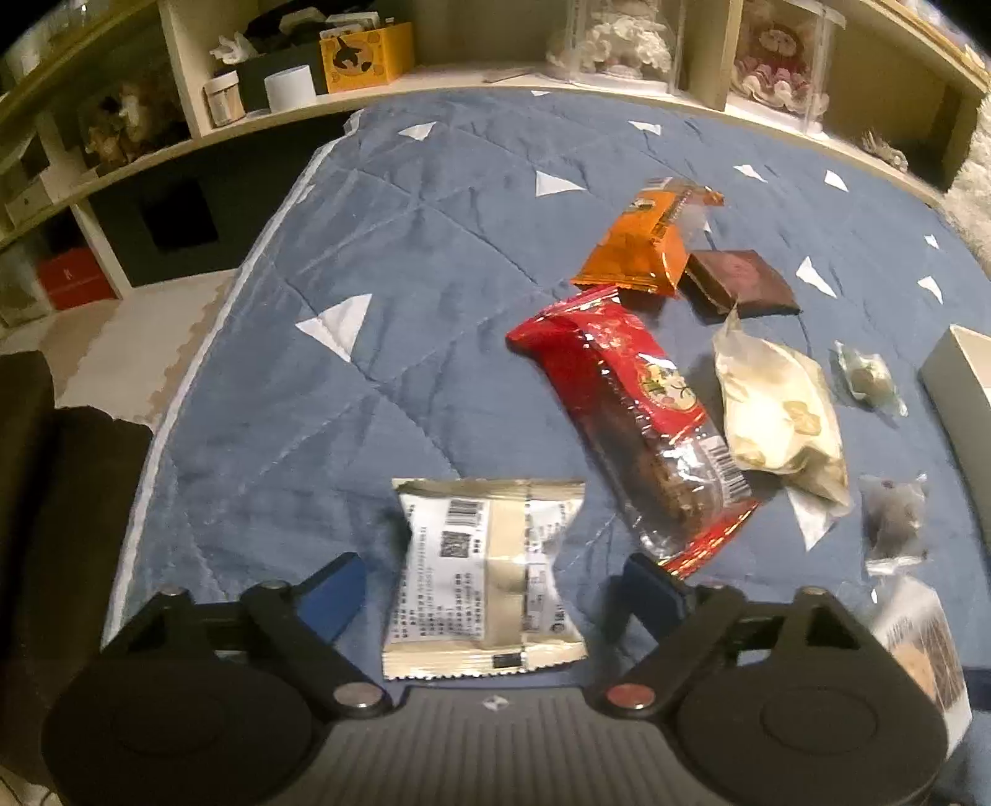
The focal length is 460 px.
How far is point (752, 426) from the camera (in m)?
0.174
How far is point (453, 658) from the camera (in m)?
0.136
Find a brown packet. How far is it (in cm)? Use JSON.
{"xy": [738, 282], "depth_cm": 23.5}
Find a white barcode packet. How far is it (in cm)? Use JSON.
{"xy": [490, 559], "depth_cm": 13.8}
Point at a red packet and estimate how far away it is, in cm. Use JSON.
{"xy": [624, 422], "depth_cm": 17.1}
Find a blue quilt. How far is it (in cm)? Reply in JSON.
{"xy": [402, 279], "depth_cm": 22.7}
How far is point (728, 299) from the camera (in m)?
0.230
